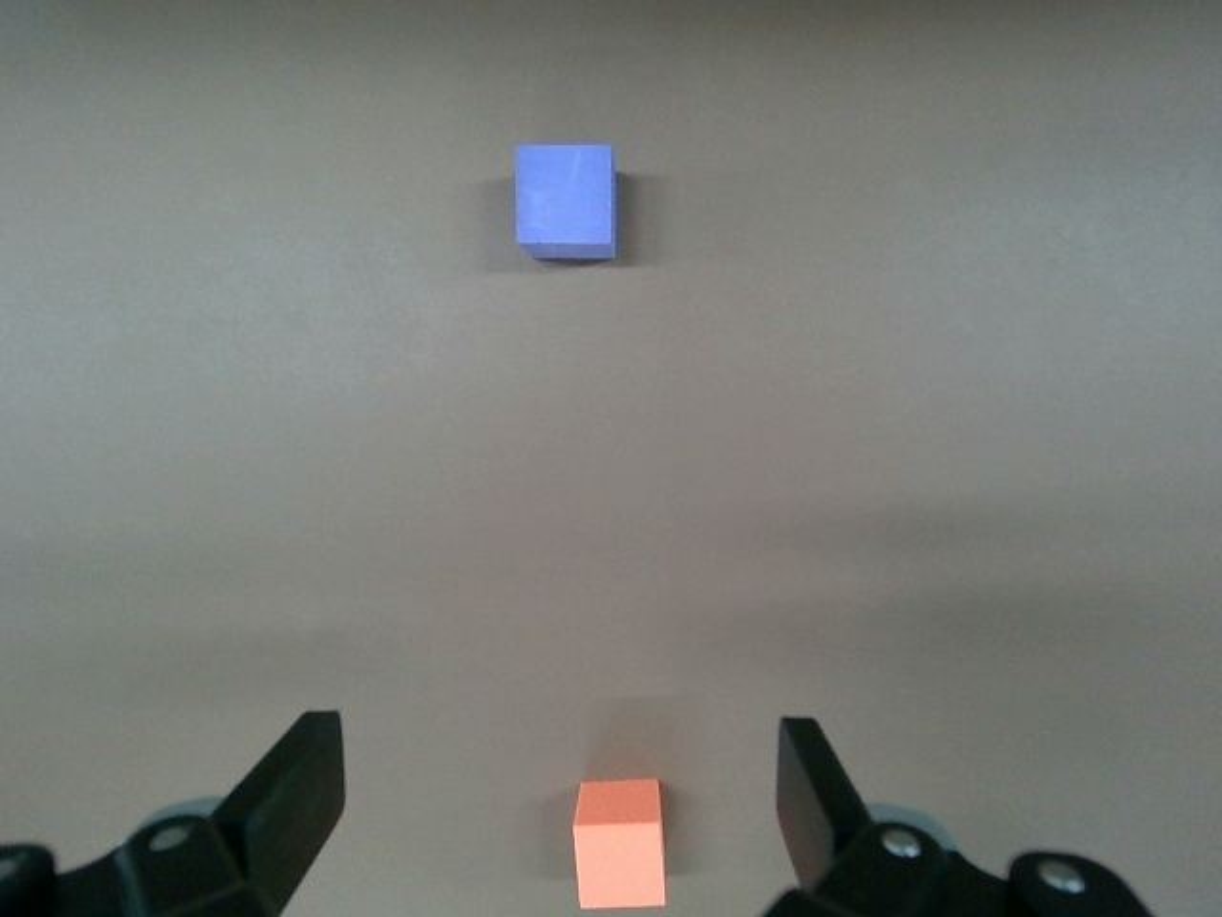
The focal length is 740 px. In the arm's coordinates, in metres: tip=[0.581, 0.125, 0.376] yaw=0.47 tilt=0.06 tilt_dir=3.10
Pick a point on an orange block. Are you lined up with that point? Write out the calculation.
Orange block: at (623, 843)
Where the gripper would land: (621, 497)
Gap right in the picture ≈ -0.001 m
Gap up in the picture ≈ -0.235 m
Picture right, in the arm's axes = (cos(yaw), sin(yaw)) = (cos(0.47), sin(0.47)) = (0.892, 0.453)
Picture up, in the arm's axes = (-sin(yaw), cos(yaw)) = (-0.453, 0.892)
Move = gap right × picture right + gap up × picture up = -0.001 × (0.892, 0.453) + (-0.235) × (-0.453, 0.892) = (0.106, -0.210) m
Target = tip + move = (0.581, 0.125) + (0.106, -0.210) = (0.687, -0.085) m
Length of the move = √(0.106² + (-0.210)²) = 0.235 m
Lined up (within 0.02 m)? 0.235 ≥ 0.02, so no
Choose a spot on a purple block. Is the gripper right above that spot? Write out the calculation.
Purple block: at (568, 199)
Where the gripper would land: (621, 497)
Gap right in the picture ≈ -0.027 m
Gap up in the picture ≈ 0.196 m
Picture right, in the arm's axes = (cos(yaw), sin(yaw)) = (cos(0.47), sin(0.47)) = (0.892, 0.453)
Picture up, in the arm's axes = (-sin(yaw), cos(yaw)) = (-0.453, 0.892)
Move = gap right × picture right + gap up × picture up = -0.027 × (0.892, 0.453) + 0.196 × (-0.453, 0.892) = (-0.113, 0.163) m
Target = tip + move = (0.581, 0.125) + (-0.113, 0.163) = (0.468, 0.288) m
Length of the move = √((-0.113)² + 0.163²) = 0.198 m
Lined up (within 0.02 m)? 0.198 ≥ 0.02, so no
